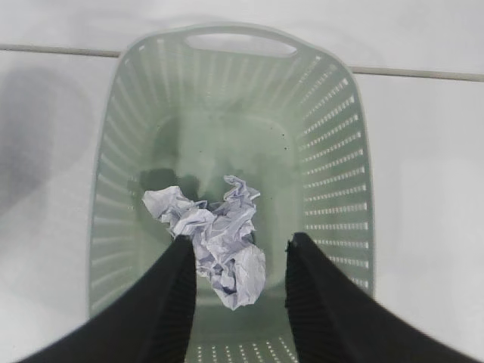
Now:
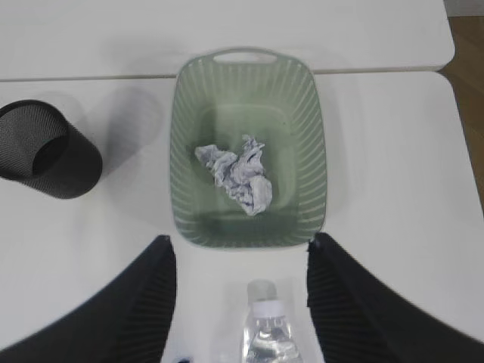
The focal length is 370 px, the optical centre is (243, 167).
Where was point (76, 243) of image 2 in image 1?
out of view
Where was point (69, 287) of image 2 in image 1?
out of view
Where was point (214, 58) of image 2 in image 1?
[187, 39]
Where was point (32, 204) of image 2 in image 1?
out of view
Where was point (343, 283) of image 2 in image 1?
on the gripper
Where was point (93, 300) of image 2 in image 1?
on the gripper
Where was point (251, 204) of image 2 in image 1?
[232, 292]
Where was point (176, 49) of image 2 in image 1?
[121, 10]
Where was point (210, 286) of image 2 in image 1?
out of view
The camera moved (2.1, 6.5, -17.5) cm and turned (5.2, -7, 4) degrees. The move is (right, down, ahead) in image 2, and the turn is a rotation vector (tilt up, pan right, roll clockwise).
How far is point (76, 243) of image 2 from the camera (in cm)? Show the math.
Same point in image 1: out of view, so can't triangulate
Depth ≈ 43.1 cm
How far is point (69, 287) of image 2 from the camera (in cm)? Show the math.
Same point in image 1: out of view, so can't triangulate
Depth ≈ 41.8 cm
